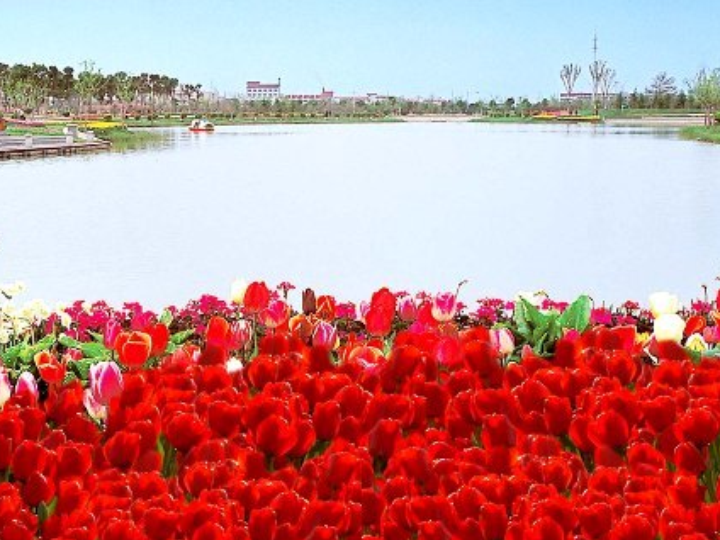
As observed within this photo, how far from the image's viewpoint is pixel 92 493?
374 centimetres

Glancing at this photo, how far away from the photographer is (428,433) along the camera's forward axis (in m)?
4.72

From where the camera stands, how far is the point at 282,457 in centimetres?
459

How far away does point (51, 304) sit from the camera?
721 cm

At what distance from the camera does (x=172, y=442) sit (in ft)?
15.0

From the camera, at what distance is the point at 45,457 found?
4.11 metres

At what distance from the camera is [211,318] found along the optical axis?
640 cm

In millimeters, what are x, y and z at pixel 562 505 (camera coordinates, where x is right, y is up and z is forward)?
(417, -493, 3659)

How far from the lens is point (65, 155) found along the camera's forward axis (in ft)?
150

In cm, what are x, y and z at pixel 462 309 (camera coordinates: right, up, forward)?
(43, -17, 758)

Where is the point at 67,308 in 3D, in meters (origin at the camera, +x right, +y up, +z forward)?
(-1.32, -0.17, 7.55)

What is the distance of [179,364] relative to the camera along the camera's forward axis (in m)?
5.17
